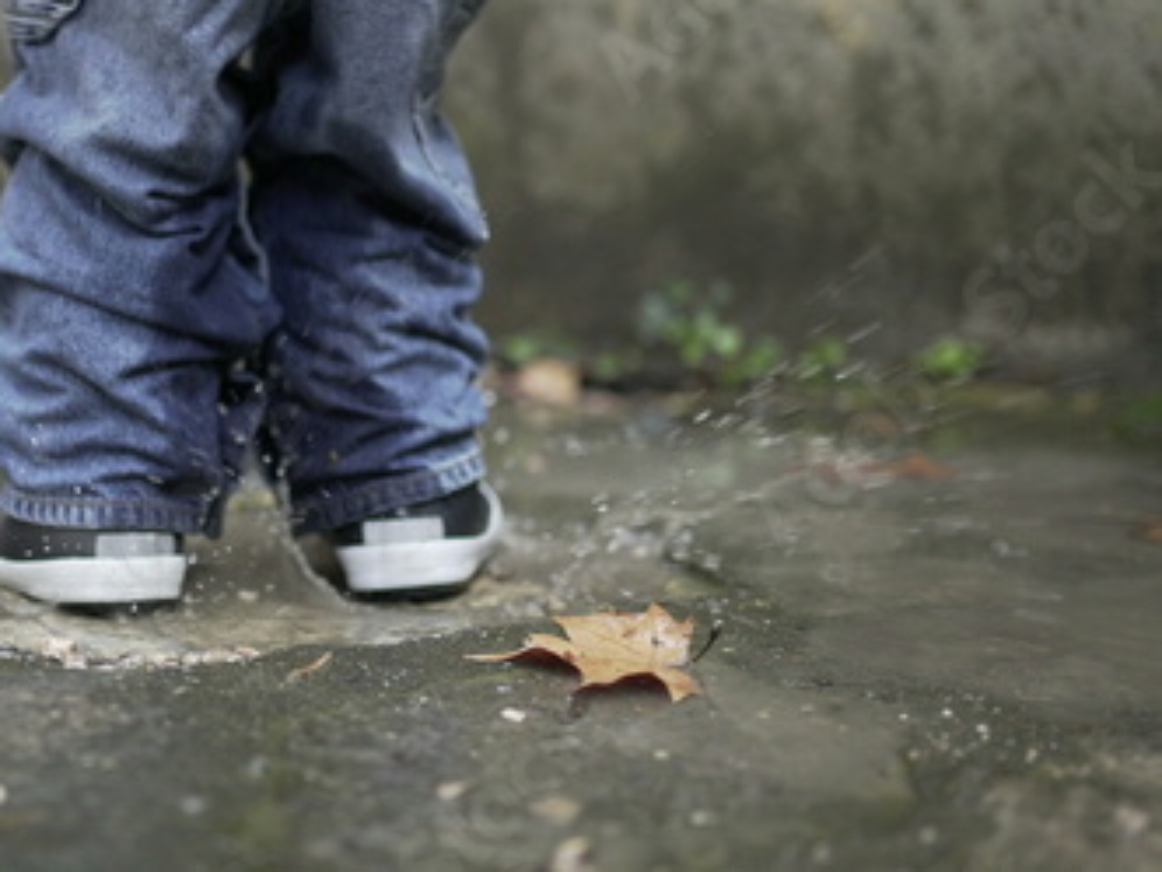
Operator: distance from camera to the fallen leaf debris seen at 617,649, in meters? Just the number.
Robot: 1.469
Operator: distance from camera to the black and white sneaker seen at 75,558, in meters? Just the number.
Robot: 1.609
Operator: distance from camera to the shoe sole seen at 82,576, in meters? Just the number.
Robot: 1.606
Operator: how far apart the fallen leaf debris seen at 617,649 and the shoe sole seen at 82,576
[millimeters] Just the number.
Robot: 312
